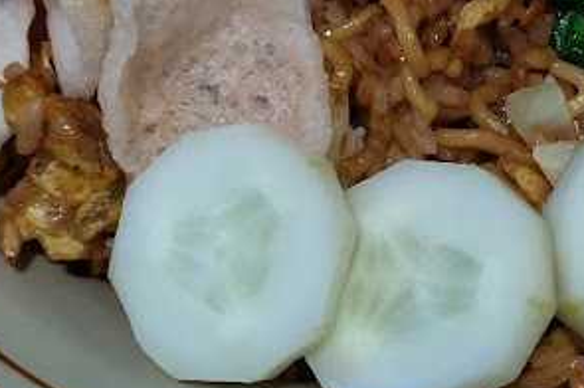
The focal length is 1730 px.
Can you tell how far the scrambled egg piece at (58,175) is from the camera?
Answer:
approx. 0.308m
